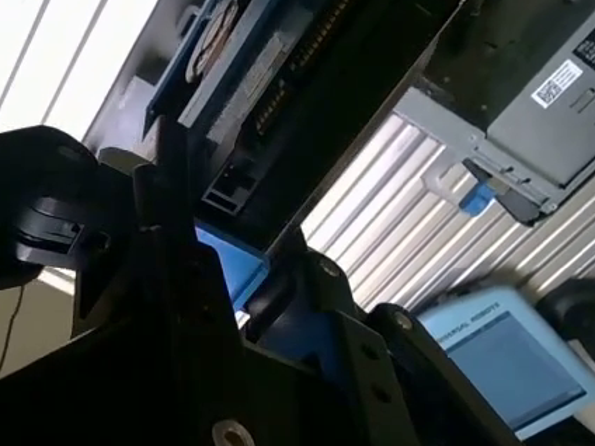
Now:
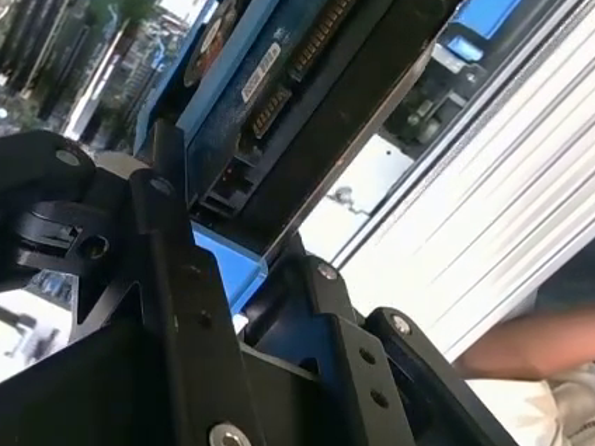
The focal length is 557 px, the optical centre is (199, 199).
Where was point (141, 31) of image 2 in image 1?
out of view
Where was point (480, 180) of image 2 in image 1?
out of view
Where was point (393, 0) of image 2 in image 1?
moved
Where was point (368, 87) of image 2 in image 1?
moved
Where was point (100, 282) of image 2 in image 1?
on the gripper
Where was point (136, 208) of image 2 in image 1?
on the gripper
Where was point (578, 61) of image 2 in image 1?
out of view
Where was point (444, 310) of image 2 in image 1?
out of view
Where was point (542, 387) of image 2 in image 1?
out of view
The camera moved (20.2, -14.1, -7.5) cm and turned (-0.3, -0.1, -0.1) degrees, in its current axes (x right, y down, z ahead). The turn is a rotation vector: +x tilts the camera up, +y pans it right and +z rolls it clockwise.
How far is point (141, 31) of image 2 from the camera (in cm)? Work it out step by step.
In image 1: out of view, so can't triangulate
Estimated depth: about 42.6 cm
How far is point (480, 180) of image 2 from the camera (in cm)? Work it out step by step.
In image 1: out of view, so can't triangulate
Estimated depth: about 50.7 cm
